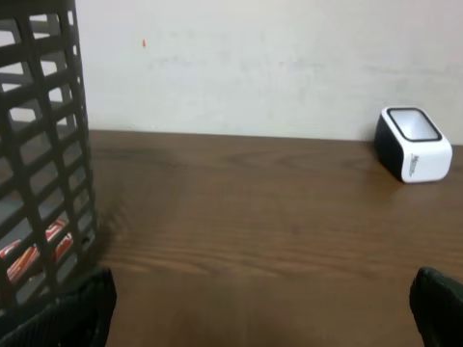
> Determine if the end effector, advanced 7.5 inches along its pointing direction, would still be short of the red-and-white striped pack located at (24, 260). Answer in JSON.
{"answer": false}
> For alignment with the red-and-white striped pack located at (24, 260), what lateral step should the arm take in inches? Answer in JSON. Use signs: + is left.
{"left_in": 6.0}
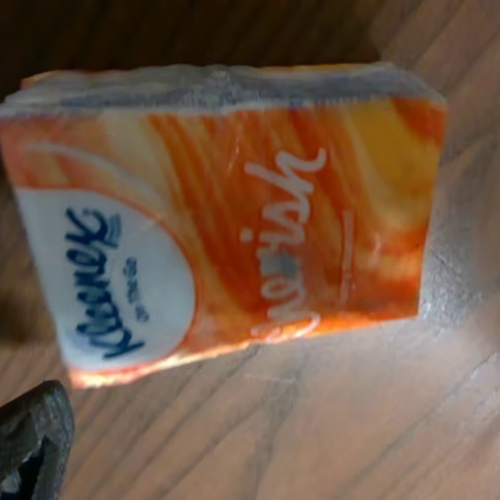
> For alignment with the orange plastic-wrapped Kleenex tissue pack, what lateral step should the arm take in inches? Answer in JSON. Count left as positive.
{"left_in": 0.4}
